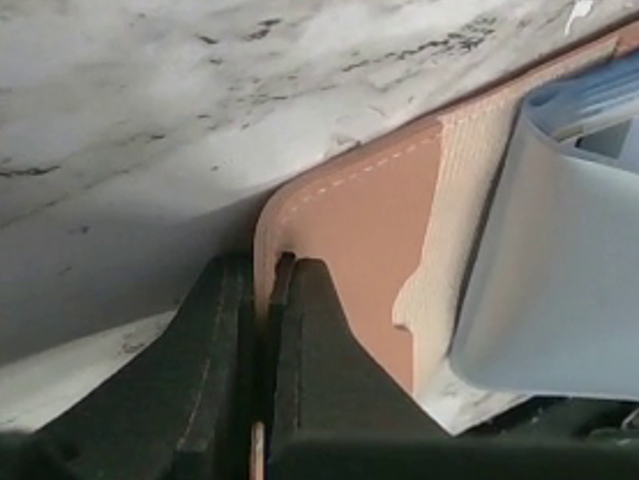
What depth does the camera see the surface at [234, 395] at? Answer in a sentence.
Seen from the camera, the surface at [234, 395] lies at a depth of 0.097 meters.
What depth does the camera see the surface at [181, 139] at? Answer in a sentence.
Seen from the camera, the surface at [181, 139] lies at a depth of 0.121 meters.
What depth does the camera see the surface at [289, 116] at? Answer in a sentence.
Seen from the camera, the surface at [289, 116] lies at a depth of 0.131 meters.
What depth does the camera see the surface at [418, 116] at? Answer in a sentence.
Seen from the camera, the surface at [418, 116] lies at a depth of 0.154 meters.
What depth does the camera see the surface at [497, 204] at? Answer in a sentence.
Seen from the camera, the surface at [497, 204] lies at a depth of 0.185 meters.
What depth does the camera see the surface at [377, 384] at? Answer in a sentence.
Seen from the camera, the surface at [377, 384] lies at a depth of 0.093 meters.
